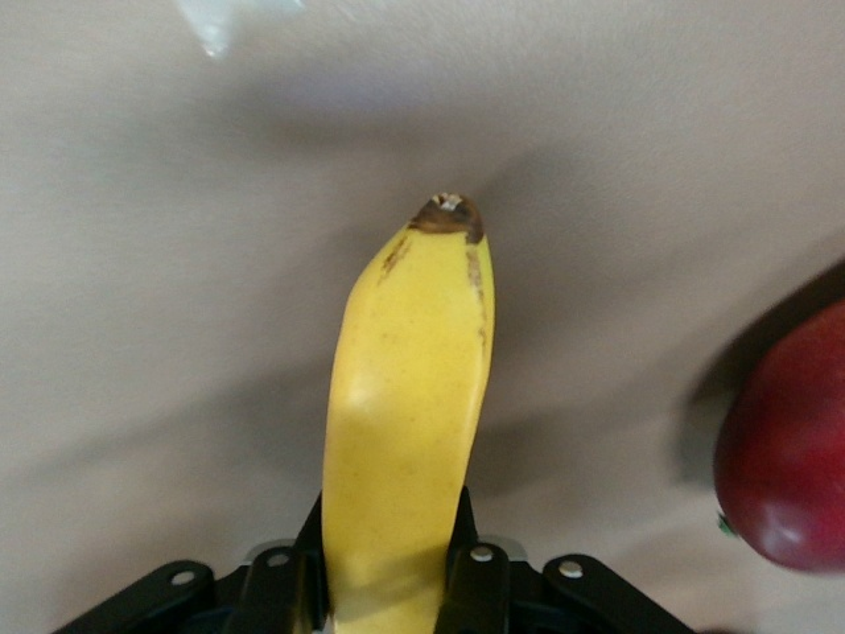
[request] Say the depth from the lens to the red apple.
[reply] 13.4 cm from the camera.
